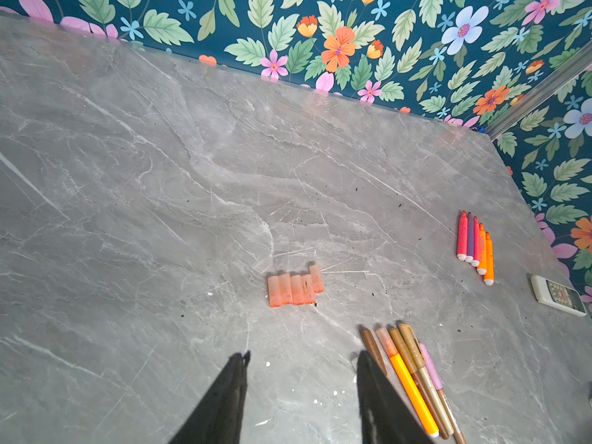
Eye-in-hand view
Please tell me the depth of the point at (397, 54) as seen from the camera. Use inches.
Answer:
21.2 in
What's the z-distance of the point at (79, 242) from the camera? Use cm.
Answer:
28.5 cm
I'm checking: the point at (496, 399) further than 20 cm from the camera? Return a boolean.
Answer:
true
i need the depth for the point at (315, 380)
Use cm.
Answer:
29.9 cm
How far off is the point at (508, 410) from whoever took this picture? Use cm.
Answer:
36.7 cm
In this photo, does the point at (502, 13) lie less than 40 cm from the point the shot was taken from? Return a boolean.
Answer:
false
